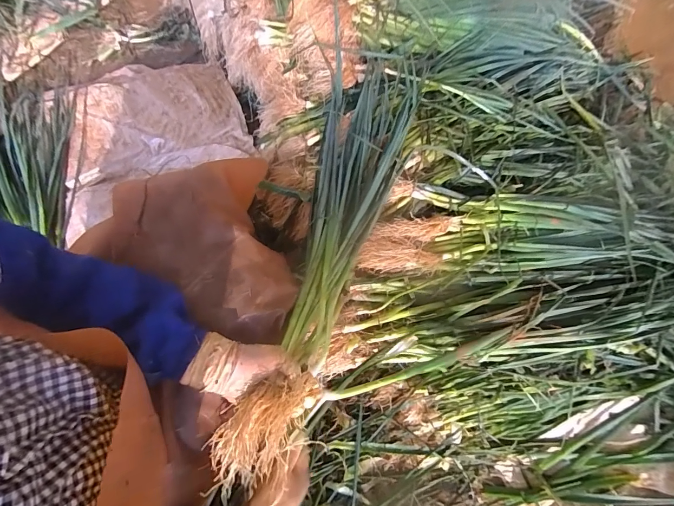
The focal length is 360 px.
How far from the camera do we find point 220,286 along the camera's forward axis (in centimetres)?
46.0

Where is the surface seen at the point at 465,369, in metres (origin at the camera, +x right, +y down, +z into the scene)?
(0.259, 0.238, 0.729)

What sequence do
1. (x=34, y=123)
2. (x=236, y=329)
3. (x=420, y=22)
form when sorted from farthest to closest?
(x=34, y=123) → (x=420, y=22) → (x=236, y=329)

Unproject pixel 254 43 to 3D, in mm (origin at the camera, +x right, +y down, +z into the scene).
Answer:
(-181, -449, 783)

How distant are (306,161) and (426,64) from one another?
334mm

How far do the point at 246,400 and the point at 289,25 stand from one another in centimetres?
73.7

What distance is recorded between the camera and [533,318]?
2.268ft

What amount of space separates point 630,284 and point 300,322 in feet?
2.34

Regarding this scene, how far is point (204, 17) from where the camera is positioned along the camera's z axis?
3.007ft

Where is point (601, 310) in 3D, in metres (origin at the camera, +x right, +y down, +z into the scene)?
(0.523, 0.116, 0.734)

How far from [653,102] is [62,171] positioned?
5.294 feet

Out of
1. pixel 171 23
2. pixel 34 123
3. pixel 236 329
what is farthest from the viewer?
pixel 171 23

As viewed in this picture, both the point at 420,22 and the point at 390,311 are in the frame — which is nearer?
the point at 390,311

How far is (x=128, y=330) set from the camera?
354 mm

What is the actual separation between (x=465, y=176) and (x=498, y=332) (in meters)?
0.31

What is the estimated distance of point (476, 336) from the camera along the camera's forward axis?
2.314 feet

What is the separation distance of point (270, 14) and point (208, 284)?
1.985 ft

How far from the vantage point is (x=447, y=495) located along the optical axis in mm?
743

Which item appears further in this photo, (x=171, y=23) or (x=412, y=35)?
(x=171, y=23)

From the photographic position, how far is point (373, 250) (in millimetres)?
662

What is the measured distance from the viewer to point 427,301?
0.69m

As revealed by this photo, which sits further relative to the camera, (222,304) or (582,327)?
(582,327)

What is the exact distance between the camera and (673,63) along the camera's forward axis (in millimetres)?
1132
